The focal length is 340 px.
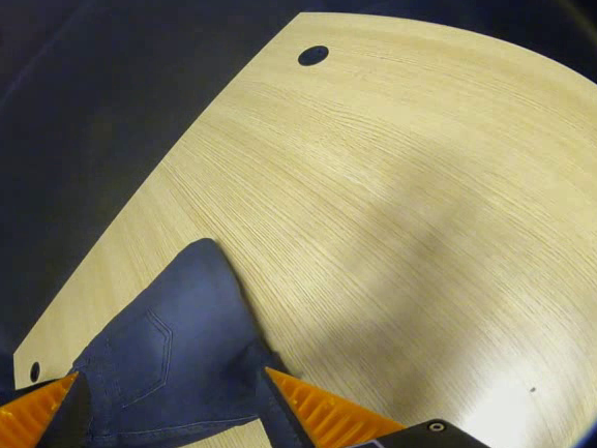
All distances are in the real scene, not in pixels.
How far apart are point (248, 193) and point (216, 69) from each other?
28.6 cm

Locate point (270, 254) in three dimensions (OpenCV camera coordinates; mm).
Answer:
(-28, 34, 333)

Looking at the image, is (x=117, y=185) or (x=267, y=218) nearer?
(x=267, y=218)

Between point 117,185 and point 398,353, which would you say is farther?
point 117,185

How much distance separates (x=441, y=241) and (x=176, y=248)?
31.0cm

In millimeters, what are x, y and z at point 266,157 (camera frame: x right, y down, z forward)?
(-36, -91, 401)

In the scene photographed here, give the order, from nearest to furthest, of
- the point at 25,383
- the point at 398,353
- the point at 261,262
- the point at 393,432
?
1. the point at 393,432
2. the point at 398,353
3. the point at 261,262
4. the point at 25,383

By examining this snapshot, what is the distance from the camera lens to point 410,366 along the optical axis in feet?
0.731

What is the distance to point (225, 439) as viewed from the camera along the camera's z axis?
0.246 meters

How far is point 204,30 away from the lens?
43.7 centimetres

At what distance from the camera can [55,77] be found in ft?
1.003

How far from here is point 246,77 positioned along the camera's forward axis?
514 millimetres

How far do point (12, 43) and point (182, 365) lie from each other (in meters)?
0.472

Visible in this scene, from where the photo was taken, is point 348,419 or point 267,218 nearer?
point 348,419

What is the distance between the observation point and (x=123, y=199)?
1.639 feet

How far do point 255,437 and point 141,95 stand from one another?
513mm

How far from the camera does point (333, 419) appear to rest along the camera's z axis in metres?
0.100

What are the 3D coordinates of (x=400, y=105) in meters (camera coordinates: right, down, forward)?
(0.127, -0.145, 0.341)

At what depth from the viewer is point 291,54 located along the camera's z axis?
1.597 feet

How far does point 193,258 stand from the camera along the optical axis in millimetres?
337

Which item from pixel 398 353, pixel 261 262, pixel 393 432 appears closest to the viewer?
pixel 393 432

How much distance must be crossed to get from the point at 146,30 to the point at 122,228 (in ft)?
1.197

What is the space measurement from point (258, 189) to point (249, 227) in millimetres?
54
